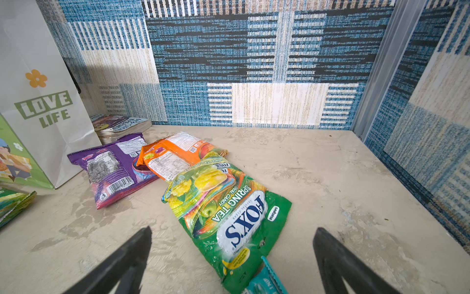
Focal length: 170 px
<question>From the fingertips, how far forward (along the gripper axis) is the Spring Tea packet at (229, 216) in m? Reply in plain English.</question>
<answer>The approach depth from the fingertips to the Spring Tea packet at (229, 216) is about 0.09 m.</answer>
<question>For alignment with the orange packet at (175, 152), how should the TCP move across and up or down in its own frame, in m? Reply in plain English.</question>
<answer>To center the orange packet at (175, 152) on the tool axis, the gripper moves 0.11 m left and 0.07 m down.</answer>
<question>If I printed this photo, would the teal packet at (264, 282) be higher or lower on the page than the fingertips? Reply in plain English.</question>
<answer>The teal packet at (264, 282) is lower in the photo.</answer>
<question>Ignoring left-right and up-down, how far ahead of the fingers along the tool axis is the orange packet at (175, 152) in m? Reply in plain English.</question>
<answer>The axial distance from the jaws to the orange packet at (175, 152) is 0.22 m.</answer>
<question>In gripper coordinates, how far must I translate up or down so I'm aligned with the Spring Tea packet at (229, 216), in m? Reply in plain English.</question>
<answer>The up/down move of the end effector in its own frame that lines it up with the Spring Tea packet at (229, 216) is 0.08 m down.</answer>
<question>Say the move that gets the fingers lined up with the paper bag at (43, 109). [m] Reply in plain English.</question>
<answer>The sideways and vertical offset from the gripper's axis to the paper bag at (43, 109) is 0.31 m left and 0.01 m up.</answer>
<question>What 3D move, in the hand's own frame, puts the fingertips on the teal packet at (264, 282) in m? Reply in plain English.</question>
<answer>The end effector reaches the teal packet at (264, 282) with its fingertips after moving 0.03 m right, 0.10 m down and 0.02 m forward.</answer>
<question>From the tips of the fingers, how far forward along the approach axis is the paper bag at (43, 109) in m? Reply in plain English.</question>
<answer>In the gripper's forward direction, the gap from the tips to the paper bag at (43, 109) measures 0.21 m.</answer>
